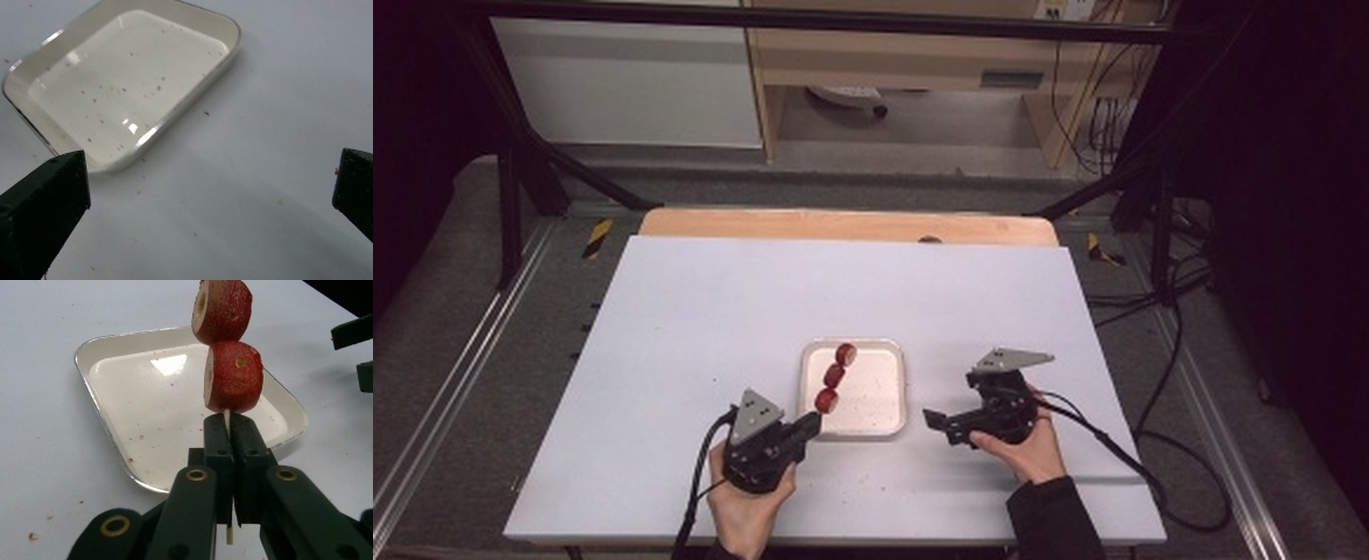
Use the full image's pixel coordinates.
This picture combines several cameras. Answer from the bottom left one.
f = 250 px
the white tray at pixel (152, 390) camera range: 207 millimetres
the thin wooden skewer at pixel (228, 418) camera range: 99 millimetres
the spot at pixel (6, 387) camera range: 187 millimetres
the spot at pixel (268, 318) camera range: 349 millimetres
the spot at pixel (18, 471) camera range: 150 millimetres
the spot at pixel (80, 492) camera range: 148 millimetres
